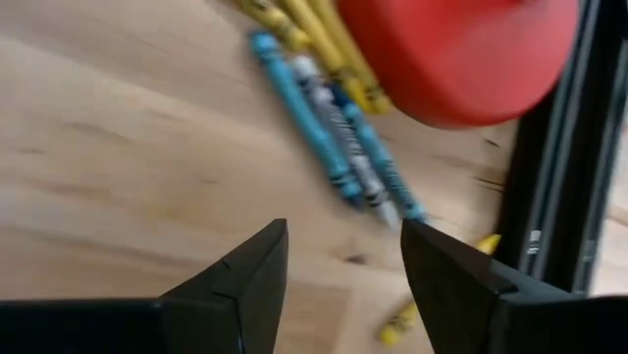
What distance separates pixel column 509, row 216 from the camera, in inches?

7.6 inches

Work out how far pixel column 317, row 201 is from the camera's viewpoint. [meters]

0.150 meters

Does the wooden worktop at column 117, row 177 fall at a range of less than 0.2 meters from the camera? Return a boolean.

true

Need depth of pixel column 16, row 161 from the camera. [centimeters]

10.6 centimeters

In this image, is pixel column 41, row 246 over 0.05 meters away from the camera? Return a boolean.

true

